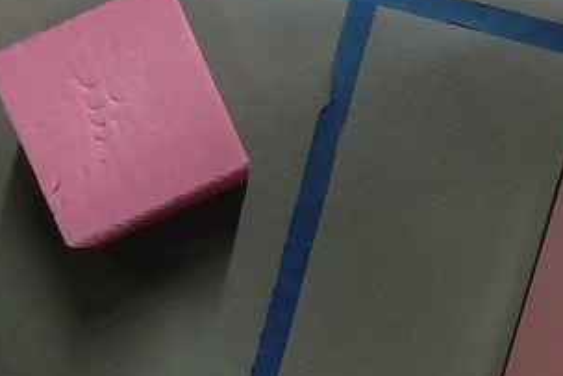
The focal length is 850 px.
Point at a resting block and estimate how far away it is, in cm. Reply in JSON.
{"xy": [112, 100], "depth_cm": 24.2}
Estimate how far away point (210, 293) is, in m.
0.300
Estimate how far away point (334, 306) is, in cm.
30.1
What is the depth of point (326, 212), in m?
0.299
